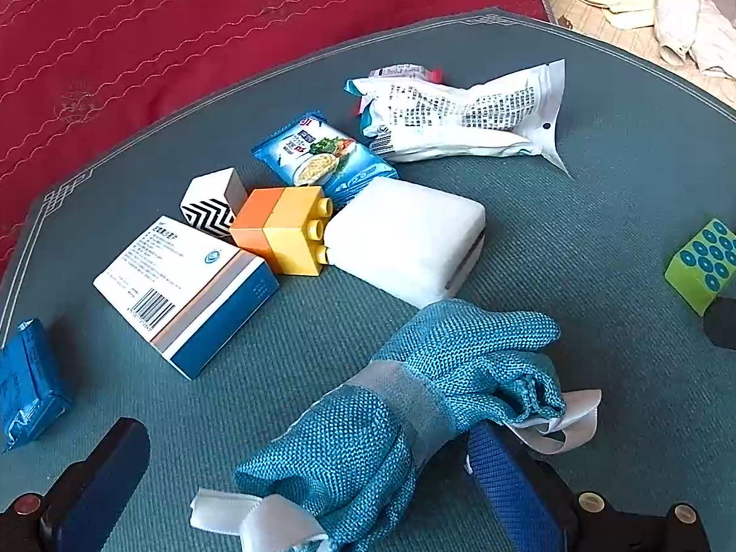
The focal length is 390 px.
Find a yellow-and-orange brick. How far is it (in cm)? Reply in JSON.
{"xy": [282, 229], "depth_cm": 17.4}
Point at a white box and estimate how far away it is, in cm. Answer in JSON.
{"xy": [403, 235], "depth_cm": 15.3}
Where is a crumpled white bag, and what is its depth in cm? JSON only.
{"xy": [460, 116], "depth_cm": 18.8}
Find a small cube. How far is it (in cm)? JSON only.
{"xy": [211, 200], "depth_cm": 21.2}
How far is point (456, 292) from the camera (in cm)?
15.8
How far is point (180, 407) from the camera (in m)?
0.166
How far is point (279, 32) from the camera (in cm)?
47.0
